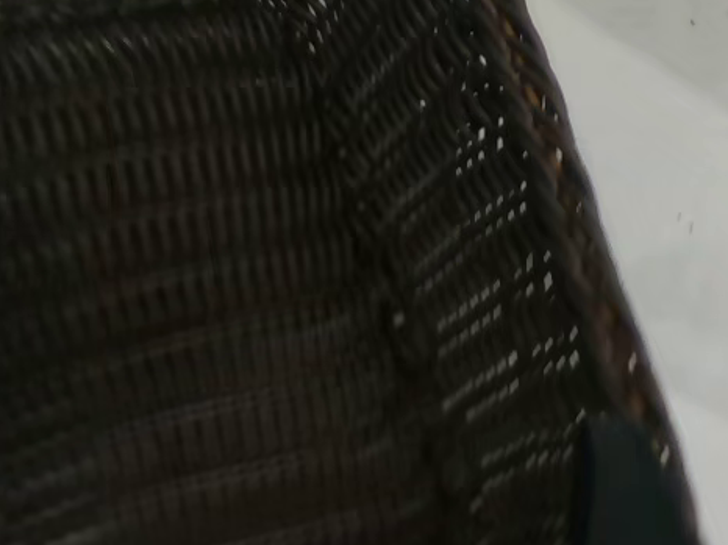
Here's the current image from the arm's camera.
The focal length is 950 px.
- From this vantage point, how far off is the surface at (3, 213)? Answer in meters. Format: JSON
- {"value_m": 0.323}
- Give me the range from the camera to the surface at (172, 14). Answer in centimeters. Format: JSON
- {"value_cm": 36.2}
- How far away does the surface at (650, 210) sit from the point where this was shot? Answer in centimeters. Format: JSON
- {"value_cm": 37.5}
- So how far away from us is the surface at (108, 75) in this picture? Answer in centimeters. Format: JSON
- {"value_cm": 34.9}
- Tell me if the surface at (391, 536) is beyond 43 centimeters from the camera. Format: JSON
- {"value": false}
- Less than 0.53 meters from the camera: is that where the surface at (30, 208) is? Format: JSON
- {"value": true}
